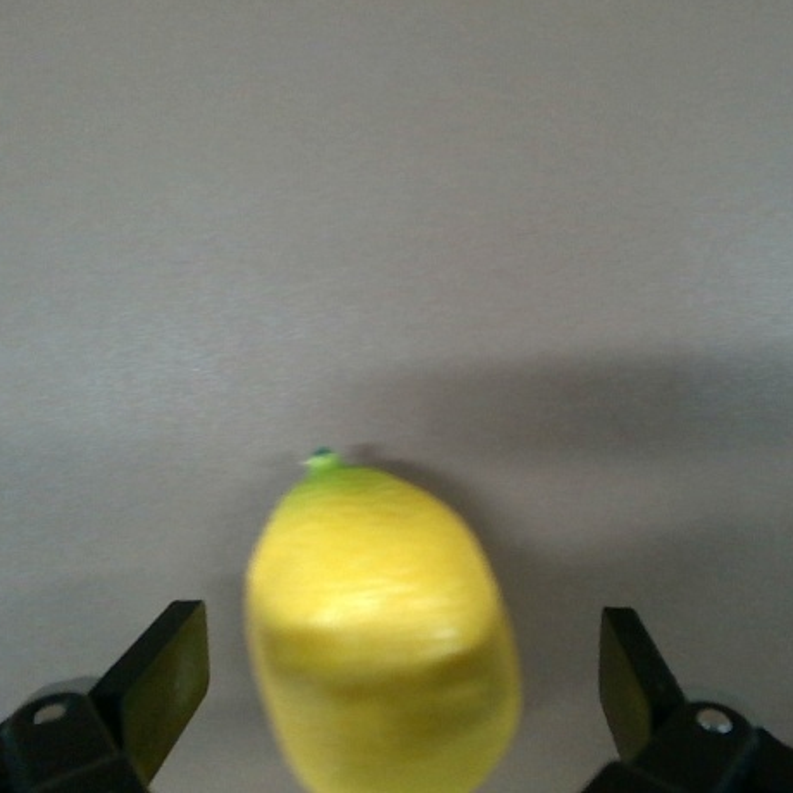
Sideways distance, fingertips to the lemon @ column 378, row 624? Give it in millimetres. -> left 5 mm
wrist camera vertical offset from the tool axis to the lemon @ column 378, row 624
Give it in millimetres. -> up 8 mm
